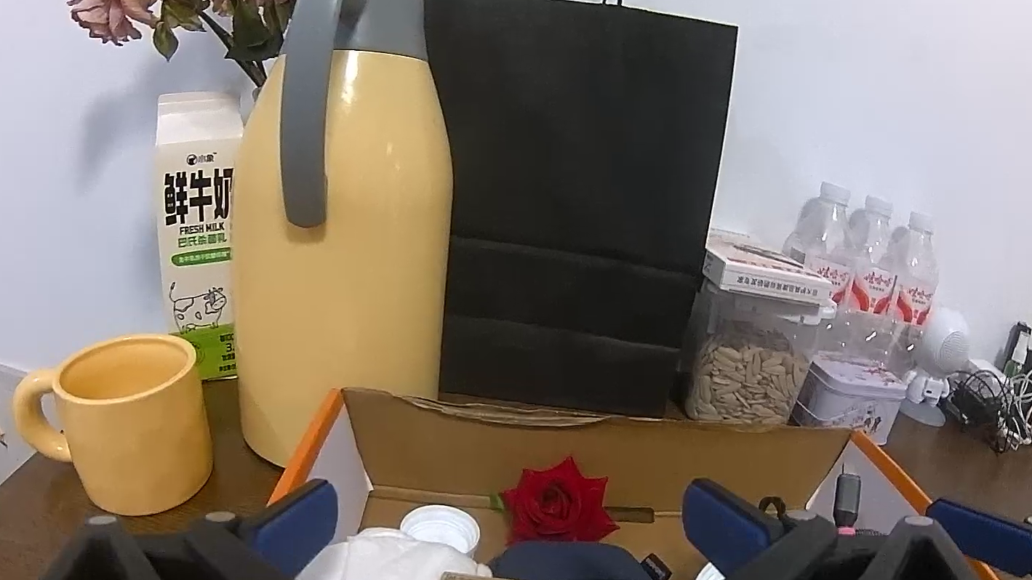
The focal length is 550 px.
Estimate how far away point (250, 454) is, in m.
0.329
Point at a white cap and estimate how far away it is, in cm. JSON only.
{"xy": [439, 526], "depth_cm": 26.8}
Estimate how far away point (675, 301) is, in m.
0.413
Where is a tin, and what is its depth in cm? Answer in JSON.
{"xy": [852, 398], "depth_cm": 41.9}
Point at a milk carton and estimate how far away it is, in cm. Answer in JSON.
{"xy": [198, 227], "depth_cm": 35.3}
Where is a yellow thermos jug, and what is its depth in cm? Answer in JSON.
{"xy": [342, 227], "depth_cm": 26.4}
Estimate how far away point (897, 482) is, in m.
0.256
